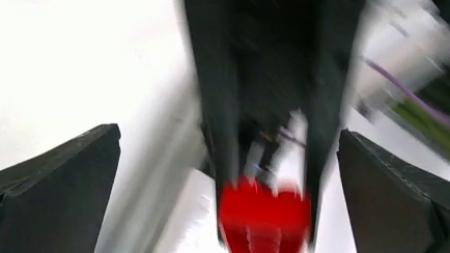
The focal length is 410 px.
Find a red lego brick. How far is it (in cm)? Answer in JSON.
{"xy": [264, 223], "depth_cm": 17.2}
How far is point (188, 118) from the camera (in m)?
0.61
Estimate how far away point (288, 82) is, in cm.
20.0
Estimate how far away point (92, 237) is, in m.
0.13
